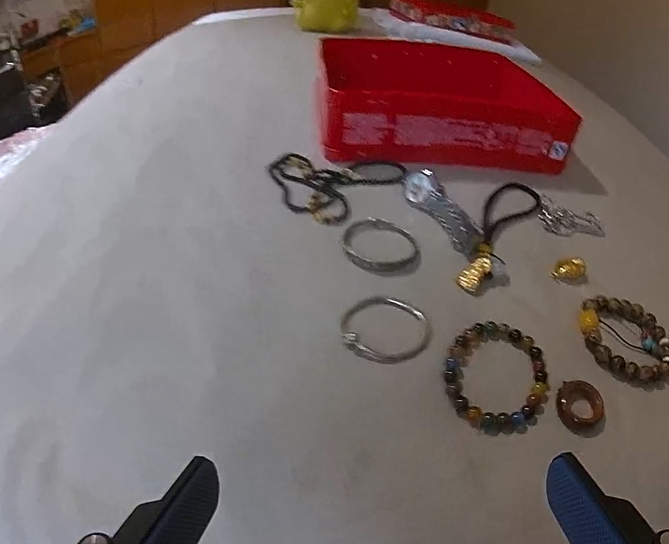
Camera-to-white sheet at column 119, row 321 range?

8.8 inches

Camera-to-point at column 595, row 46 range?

48.9 inches

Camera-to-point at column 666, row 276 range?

10.6 inches

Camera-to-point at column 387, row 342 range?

8.4 inches

